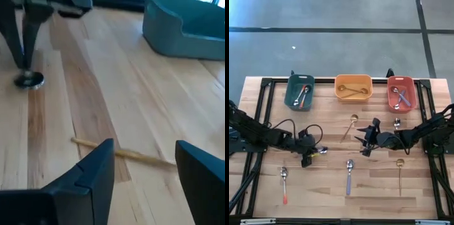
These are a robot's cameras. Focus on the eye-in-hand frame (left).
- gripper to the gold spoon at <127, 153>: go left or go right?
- left
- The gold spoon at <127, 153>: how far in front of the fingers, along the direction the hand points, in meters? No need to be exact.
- 0.08 m
